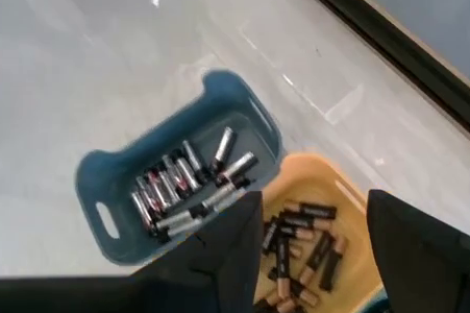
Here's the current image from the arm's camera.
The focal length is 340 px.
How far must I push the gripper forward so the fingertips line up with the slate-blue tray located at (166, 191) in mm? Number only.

174

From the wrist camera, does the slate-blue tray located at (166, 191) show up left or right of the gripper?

left

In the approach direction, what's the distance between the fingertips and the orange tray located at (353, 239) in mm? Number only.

129

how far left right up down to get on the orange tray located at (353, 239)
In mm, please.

right by 45 and down by 101

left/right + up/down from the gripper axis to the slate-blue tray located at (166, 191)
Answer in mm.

left by 116 and down by 82

